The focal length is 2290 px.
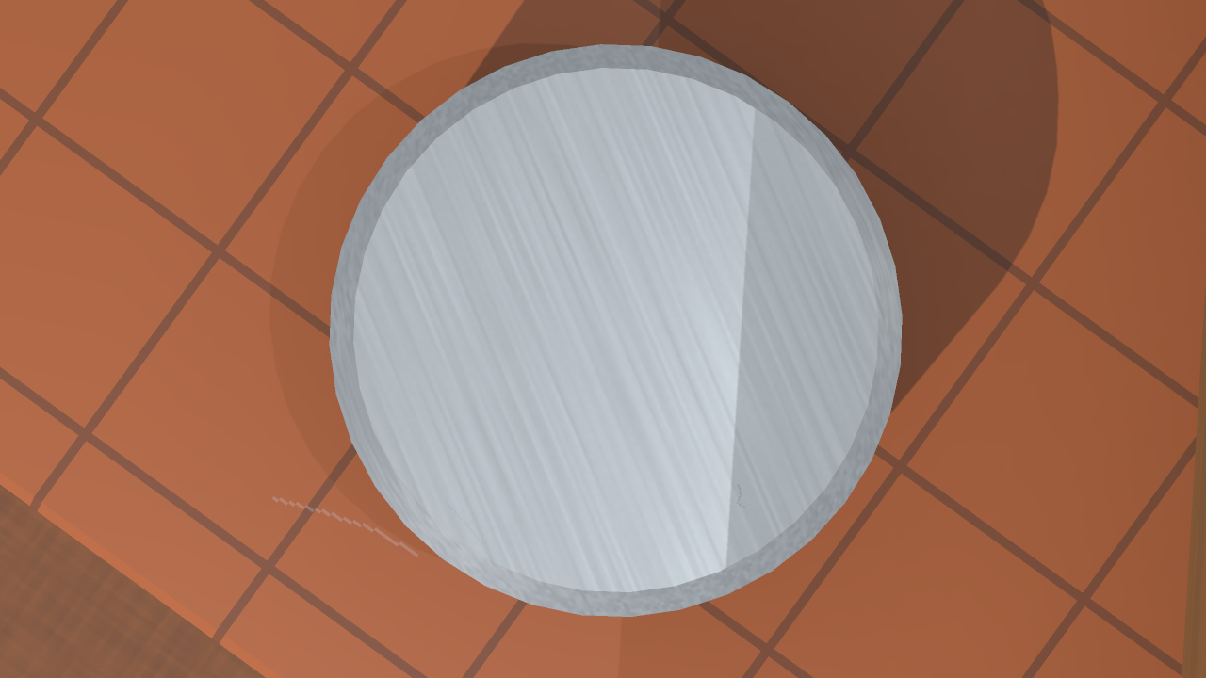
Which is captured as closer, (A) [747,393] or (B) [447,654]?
(A) [747,393]

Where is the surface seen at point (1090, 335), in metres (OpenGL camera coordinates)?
(0.079, 0.001, -0.371)

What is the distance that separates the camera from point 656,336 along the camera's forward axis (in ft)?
1.101

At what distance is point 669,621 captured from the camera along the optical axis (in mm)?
370

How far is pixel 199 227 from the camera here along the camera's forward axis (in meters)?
0.371

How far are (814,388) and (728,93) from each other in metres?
0.045

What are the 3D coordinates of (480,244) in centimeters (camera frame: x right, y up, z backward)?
(-1.8, 1.4, -33.6)

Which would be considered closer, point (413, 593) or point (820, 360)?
point (820, 360)

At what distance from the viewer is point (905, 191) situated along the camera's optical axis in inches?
14.60

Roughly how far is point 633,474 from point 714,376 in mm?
19

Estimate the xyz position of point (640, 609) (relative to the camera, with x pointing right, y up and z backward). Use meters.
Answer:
(0.005, -0.040, -0.338)

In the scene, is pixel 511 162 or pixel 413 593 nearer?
pixel 511 162

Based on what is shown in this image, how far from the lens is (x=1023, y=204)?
371 millimetres

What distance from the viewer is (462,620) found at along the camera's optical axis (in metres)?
0.370

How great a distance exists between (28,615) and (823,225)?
3.230 feet

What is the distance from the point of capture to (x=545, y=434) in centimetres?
33.5

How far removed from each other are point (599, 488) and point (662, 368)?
2.0 cm

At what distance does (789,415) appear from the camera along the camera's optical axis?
0.335 meters

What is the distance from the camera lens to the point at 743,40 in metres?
0.371

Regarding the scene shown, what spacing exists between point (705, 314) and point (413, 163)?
4.8 centimetres
